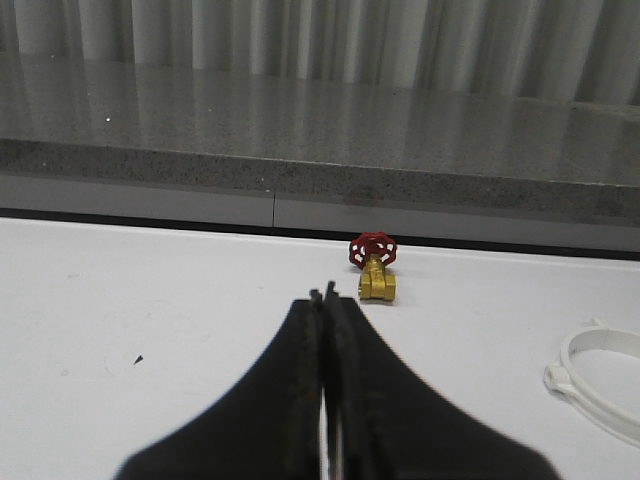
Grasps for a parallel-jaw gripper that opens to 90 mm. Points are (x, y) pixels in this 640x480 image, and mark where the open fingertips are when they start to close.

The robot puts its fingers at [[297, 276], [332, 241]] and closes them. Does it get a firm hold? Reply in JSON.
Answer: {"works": false, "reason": "misses"}

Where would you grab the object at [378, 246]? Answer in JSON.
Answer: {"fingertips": [[335, 252], [408, 261]]}

